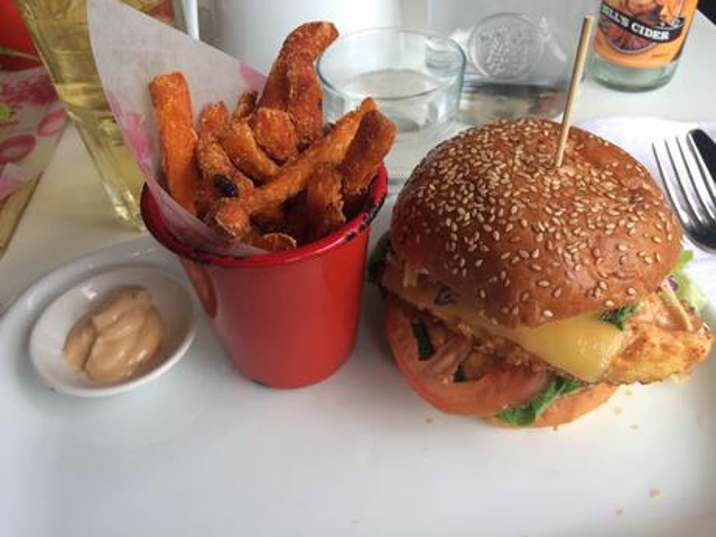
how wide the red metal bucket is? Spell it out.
Four inches

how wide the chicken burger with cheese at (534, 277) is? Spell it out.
Five inches

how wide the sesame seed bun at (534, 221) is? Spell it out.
Four inches

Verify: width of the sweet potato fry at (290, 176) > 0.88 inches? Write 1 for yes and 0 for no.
0

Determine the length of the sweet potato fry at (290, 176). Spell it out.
Three inches

